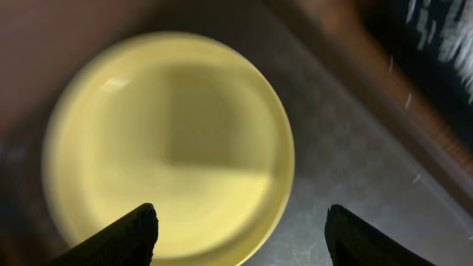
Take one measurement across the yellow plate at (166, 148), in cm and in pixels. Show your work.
True size ≈ 22.2 cm
Opposite edges: (42, 148), (293, 148)
Size in pixels = 293 − 42 = 251 px
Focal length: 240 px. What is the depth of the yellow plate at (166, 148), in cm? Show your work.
Depth = focal length × true size ÷ size in pixels = 240 × 22.2 ÷ 251 = 21.2 cm
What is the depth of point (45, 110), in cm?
21.9
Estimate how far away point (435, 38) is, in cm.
19.1
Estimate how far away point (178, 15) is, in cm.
21.6
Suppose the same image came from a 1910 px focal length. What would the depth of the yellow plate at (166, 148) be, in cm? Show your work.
Depth = focal length × true size ÷ size in pixels = 1910 × 22.2 ÷ 251 = 168.9 cm
